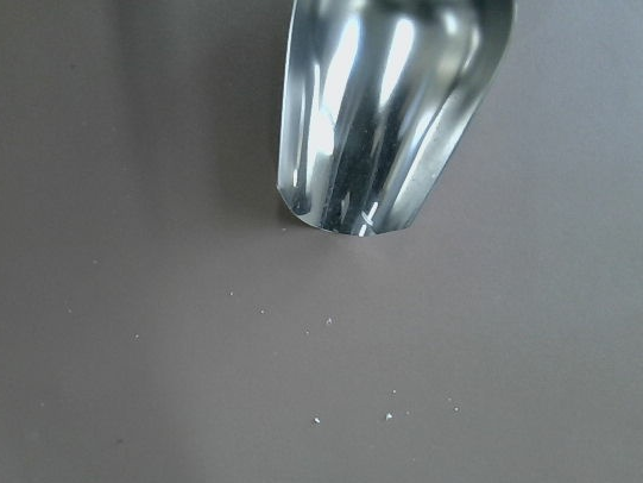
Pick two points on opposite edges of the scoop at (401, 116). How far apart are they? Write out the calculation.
Actual size: about 8.8 cm
Opposite edges: (282, 109), (469, 120)
Size in pixels = sqrt((469 - 282)^2 + (120 - 109)^2) = 187 px
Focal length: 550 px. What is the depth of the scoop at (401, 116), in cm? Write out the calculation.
Distance = focal length * actual size / size in pixels = 550 * 8.8 / 187 = 25.9 cm
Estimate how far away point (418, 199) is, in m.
0.268
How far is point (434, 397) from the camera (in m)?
0.303
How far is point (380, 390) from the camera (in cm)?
30.1
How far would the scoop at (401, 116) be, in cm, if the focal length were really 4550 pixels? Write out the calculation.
Distance = focal length * actual size / size in pixels = 4550 * 8.8 / 187 = 214.1 cm
